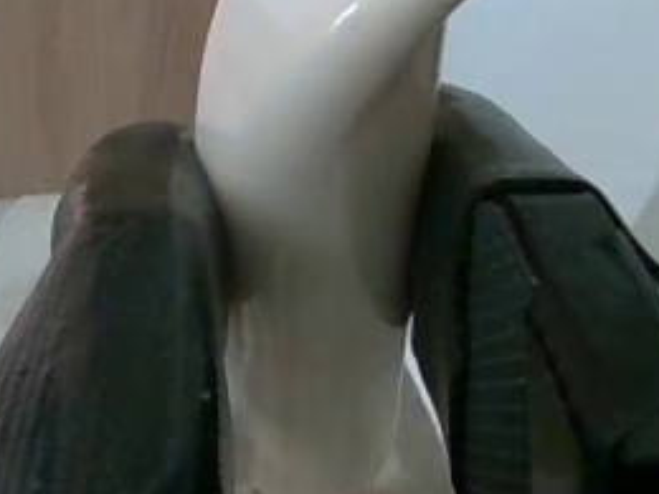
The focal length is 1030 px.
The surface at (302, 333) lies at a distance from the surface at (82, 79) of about 86.8 cm.
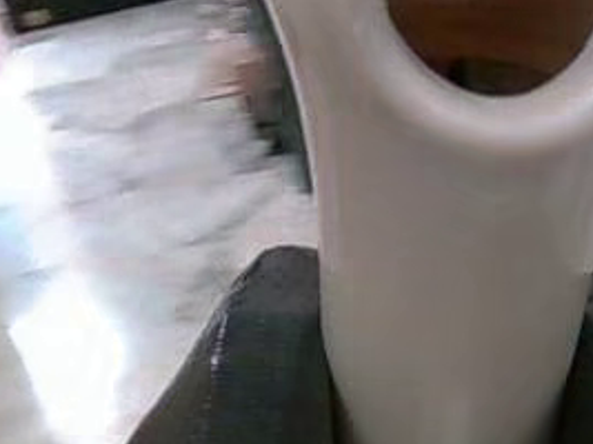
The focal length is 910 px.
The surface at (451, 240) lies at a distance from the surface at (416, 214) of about 0.3 cm.
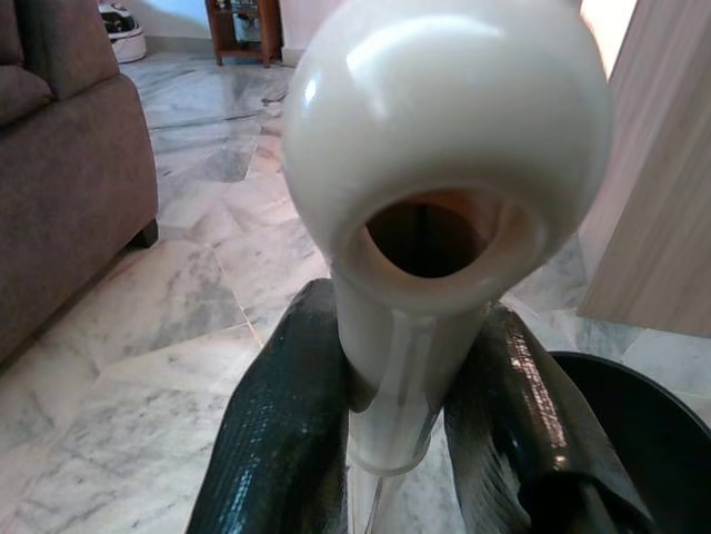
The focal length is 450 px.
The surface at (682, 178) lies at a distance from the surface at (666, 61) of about 20.1 cm.
